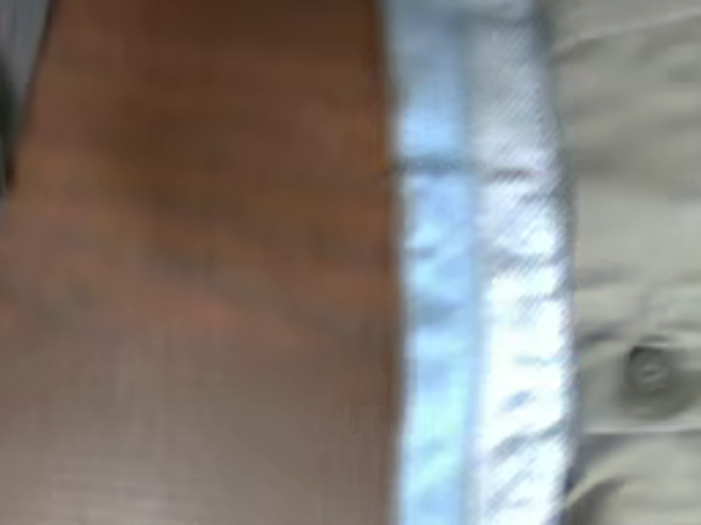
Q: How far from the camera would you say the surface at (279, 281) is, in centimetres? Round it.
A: 22 centimetres
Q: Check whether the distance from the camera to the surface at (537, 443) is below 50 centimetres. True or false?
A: true
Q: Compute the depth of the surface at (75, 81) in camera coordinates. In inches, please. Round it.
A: 8 inches
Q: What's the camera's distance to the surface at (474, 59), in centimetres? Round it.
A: 22 centimetres
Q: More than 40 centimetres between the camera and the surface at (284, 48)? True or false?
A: false
